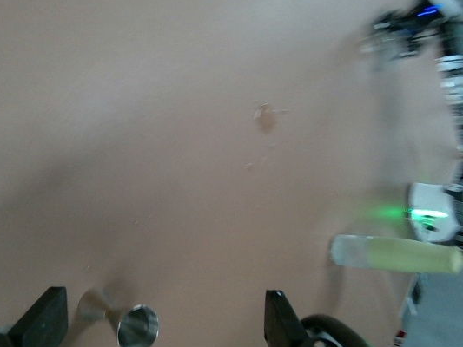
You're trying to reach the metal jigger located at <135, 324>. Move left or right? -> left
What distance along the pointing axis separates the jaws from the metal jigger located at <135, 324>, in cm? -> The metal jigger located at <135, 324> is 18.2 centimeters ahead.
